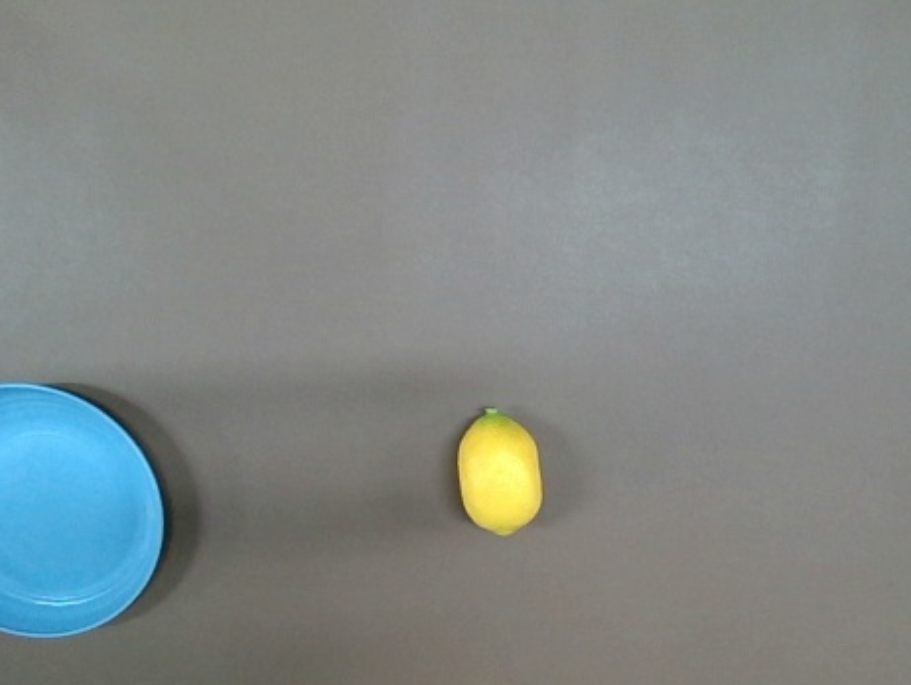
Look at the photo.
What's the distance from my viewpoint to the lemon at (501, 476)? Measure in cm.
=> The depth is 53.2 cm.
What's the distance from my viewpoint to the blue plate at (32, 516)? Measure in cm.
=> The depth is 58.5 cm.
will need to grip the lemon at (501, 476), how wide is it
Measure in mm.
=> Around 56 mm, I'd say.
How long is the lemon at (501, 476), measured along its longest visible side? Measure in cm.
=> Around 9.3 cm long.
